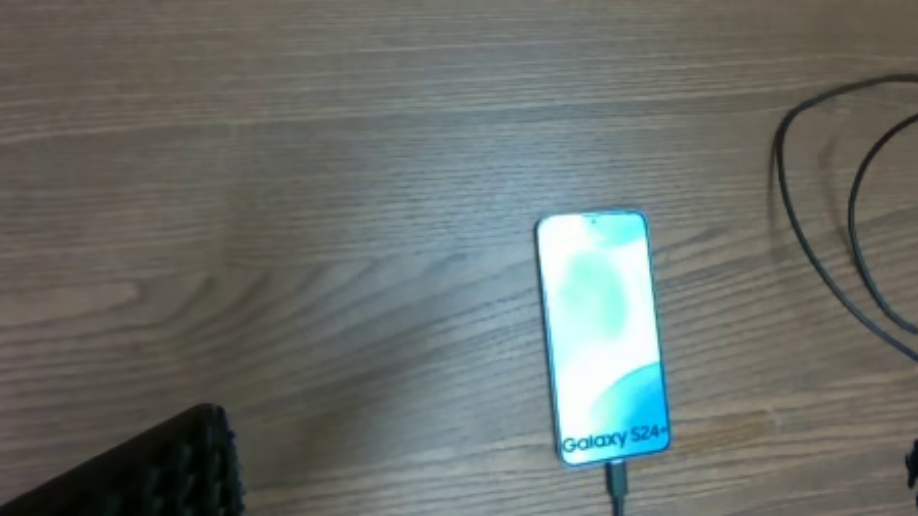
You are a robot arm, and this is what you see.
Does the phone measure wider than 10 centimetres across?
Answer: no
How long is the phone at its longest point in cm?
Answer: 15.8
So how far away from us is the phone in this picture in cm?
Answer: 43.6
